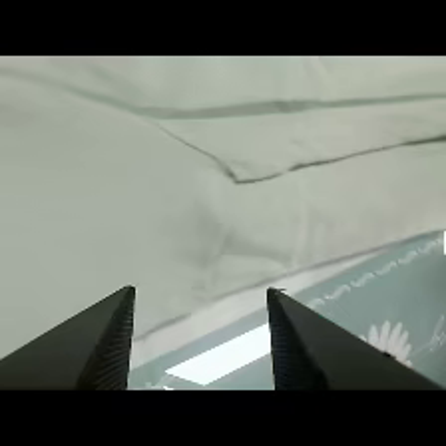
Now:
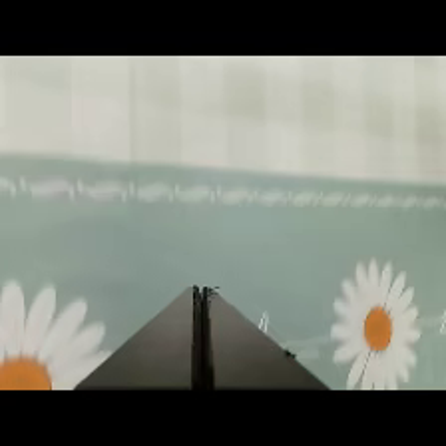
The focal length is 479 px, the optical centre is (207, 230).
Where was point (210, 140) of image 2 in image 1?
[227, 305]
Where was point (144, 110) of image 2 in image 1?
[163, 311]
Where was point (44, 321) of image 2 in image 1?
out of view
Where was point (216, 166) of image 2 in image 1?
[234, 325]
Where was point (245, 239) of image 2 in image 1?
[265, 375]
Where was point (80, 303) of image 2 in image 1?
out of view
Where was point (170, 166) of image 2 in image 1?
[193, 348]
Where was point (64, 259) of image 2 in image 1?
out of view
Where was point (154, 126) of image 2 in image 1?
[174, 320]
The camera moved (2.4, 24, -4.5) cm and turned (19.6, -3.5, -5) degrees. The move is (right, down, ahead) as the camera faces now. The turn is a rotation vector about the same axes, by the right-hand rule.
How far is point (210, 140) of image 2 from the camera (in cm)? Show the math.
Same point in image 1: (227, 305)
Lens distortion: small
Without the rotation = (227, 305) rotated by (-19.6, 3.5, 5) degrees = (246, 494)
Shift in y = 494 - 140 = 354 px
Pixels from centre = 494 - 230 = 264 px
Depth = (focal length * move down - pixels from centre * move ahead) / shift = (479 * 24 - 264 * (-4.5)) / 354 = (11496 - (-1188)) / 354 = 12684 / 354 = 35.8 cm
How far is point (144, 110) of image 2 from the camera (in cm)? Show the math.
Same point in image 1: (163, 311)
Lens distortion: small
Without the rotation = (163, 311) rotated by (-19.6, 3.5, 5) degrees = (173, 493)
Shift in y = 493 - 110 = 383 px
Pixels from centre = 493 - 230 = 263 px
Depth = (focal length * move down - pixels from centre * move ahead) / shift = (479 * 24 - 263 * (-4.5)) / 383 = (11496 - (-1183.5)) / 383 = 12679.5 / 383 = 33.1 cm
